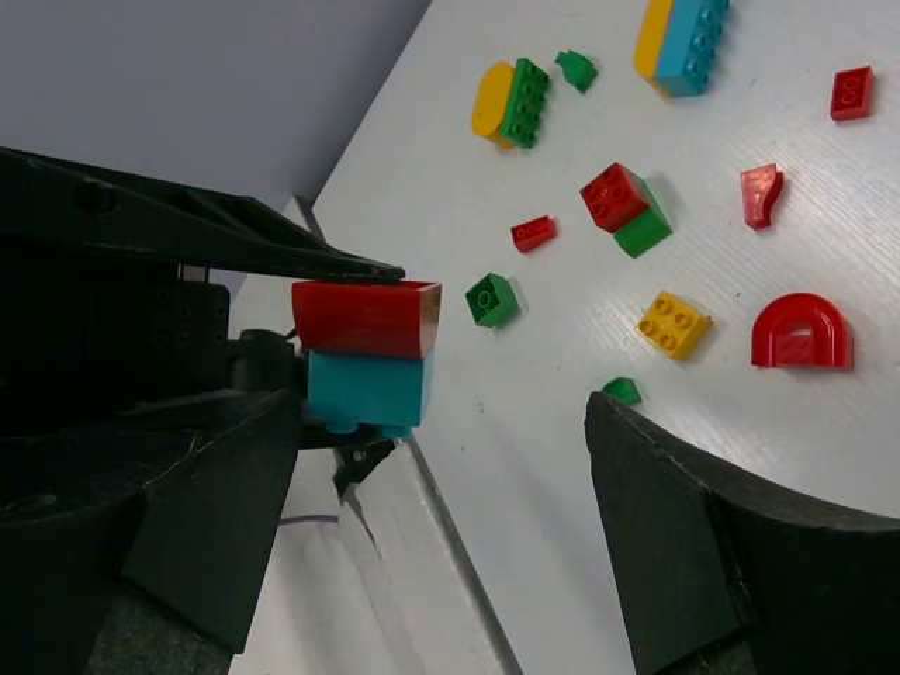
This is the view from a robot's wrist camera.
the small blue brick near [695, 28] approach depth from the fingertips:
28 cm
forward distance from the gripper tips along the gripper's pointing direction to the green brick near [492, 301]:
23 cm
the small blue brick near [695, 28] lateral side vs the fingertips:
Right
